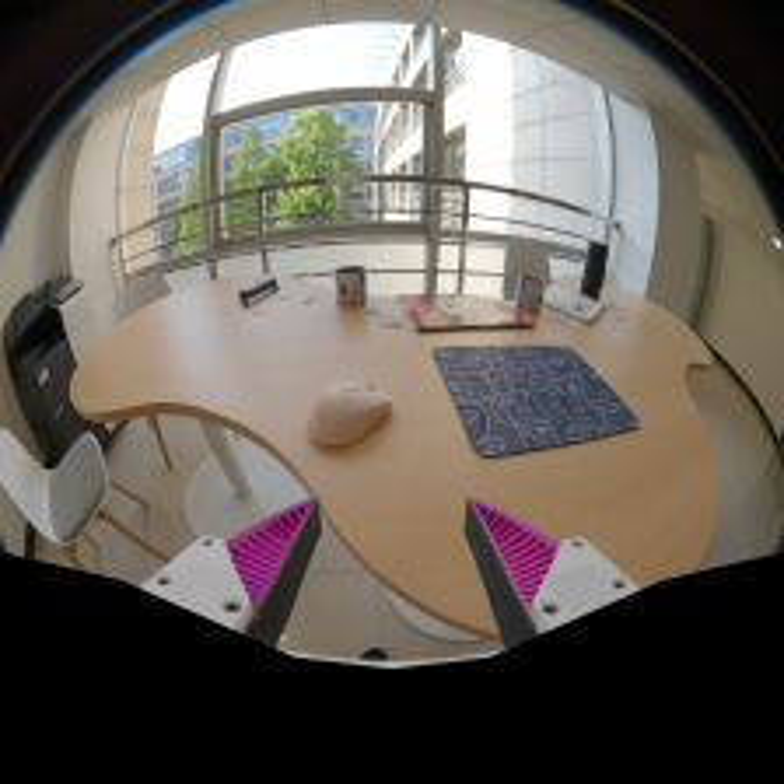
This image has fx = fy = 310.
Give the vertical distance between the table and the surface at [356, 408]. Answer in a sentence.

Its height is 2.8 centimetres.

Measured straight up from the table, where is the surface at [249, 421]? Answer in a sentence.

Its height is 0.0 centimetres.

